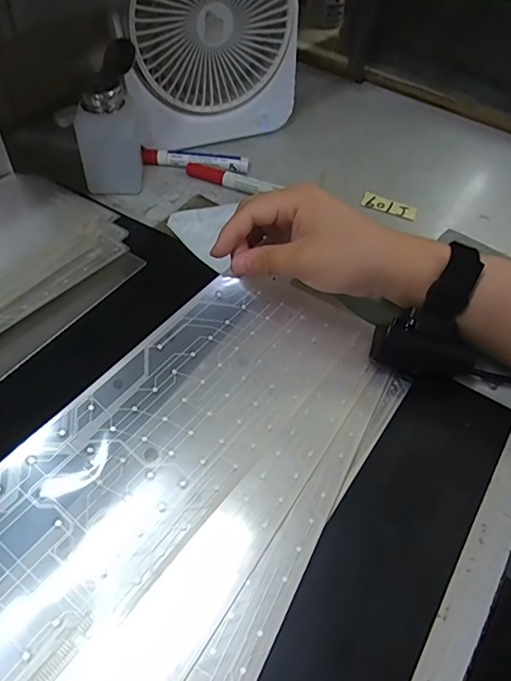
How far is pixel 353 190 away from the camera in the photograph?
21.23 inches

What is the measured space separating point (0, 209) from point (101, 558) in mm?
317

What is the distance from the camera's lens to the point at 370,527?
0.995 feet

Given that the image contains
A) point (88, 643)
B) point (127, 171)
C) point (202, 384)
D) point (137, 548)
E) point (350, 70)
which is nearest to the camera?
point (88, 643)

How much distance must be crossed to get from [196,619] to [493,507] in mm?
199

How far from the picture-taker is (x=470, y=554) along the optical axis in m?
0.304

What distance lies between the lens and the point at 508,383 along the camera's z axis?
0.381 metres

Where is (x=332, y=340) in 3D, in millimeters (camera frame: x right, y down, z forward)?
(61, 0, 396)

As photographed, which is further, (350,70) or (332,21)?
(332,21)

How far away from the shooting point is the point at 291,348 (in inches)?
15.01

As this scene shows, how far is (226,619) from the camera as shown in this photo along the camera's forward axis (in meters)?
0.269

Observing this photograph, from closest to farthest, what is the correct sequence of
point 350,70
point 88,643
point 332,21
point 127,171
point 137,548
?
point 88,643 → point 137,548 → point 127,171 → point 350,70 → point 332,21

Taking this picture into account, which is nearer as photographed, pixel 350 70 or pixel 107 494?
pixel 107 494

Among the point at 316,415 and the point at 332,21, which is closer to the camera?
the point at 316,415

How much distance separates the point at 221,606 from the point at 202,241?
30.0 cm

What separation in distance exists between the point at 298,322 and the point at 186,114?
0.965 ft

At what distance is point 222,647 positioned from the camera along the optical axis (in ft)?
0.854

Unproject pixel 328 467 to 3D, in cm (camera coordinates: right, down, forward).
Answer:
(4.8, 8.4, 32.7)

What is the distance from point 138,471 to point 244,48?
1.465 feet

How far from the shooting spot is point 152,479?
30.8 cm

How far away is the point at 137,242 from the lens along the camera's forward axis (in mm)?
563

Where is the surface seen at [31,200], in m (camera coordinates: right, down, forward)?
(-0.203, -0.127, 0.450)

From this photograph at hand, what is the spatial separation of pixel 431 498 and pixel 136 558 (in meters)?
0.186
